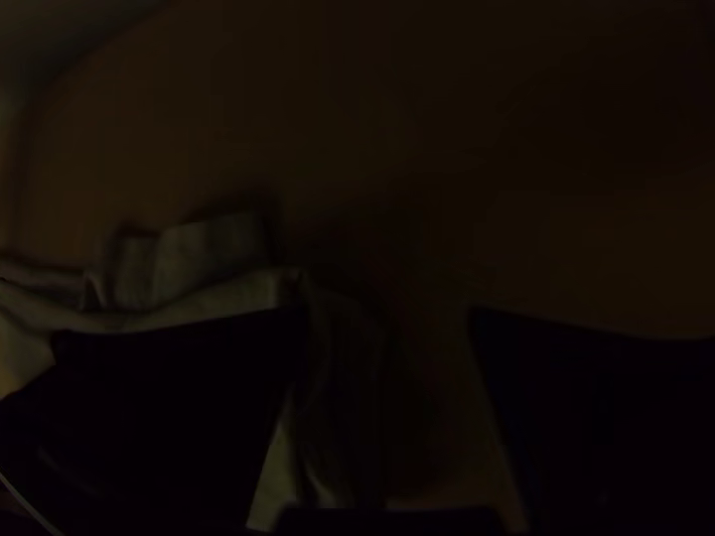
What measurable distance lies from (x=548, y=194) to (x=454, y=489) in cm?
19.0

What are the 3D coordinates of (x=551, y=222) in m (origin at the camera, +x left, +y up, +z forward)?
(-0.101, 0.022, 0.157)

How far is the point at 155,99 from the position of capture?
0.671 feet

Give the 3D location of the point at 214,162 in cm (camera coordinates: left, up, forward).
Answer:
(9.2, 6.4, 19.5)

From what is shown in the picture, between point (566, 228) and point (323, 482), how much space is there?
0.167 metres

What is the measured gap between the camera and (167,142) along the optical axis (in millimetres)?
203

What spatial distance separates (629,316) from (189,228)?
0.263m

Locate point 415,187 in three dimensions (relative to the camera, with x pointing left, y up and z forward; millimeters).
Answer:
(-30, 42, 171)

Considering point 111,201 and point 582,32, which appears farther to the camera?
point 111,201

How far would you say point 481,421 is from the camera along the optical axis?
0.570 ft

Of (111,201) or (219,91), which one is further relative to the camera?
(111,201)

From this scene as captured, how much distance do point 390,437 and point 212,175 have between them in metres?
0.193

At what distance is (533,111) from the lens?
0.153 m

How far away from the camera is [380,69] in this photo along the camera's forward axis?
0.169 meters

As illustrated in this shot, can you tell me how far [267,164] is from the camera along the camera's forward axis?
18.7 centimetres

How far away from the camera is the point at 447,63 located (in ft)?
0.526

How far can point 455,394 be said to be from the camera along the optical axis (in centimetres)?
17.6

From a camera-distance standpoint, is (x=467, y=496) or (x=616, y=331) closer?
(x=616, y=331)

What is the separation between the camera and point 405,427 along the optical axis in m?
0.183

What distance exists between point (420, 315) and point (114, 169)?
0.256 metres

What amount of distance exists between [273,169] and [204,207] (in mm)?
54
